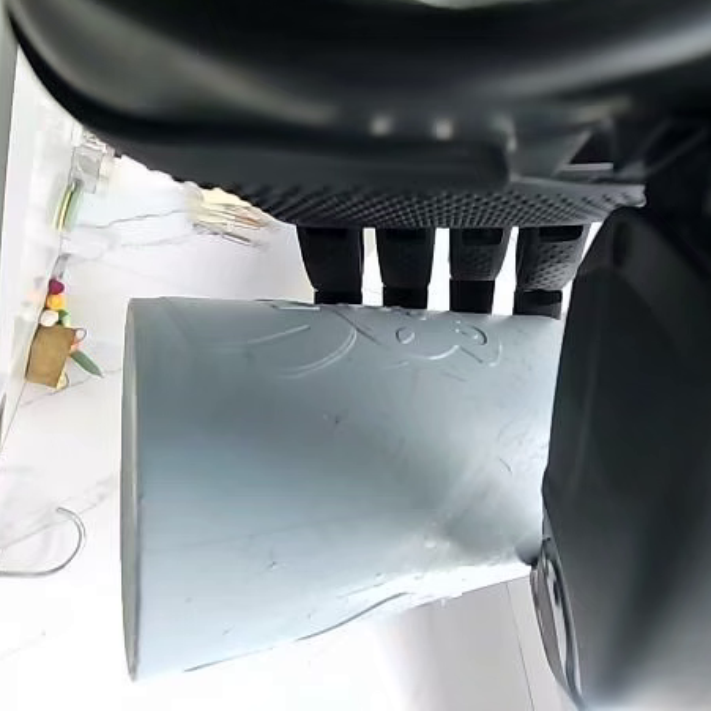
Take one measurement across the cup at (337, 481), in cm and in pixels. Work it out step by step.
Physical span ≈ 6.1 cm
Edges: (333, 627), (344, 305)
Apparent span = √((344 − 333)² + (627 − 305)²) = 322 px
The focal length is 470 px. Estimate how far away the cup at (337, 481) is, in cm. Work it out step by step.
Depth = focal length × physical span / apparent span = 470 × 6.1 / 322 = 8.9 cm
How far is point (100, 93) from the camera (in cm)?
5.2
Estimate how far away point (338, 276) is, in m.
0.123
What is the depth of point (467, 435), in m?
0.093
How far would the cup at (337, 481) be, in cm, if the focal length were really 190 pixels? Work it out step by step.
Depth = focal length × physical span / apparent span = 190 × 6.1 / 322 = 3.6 cm
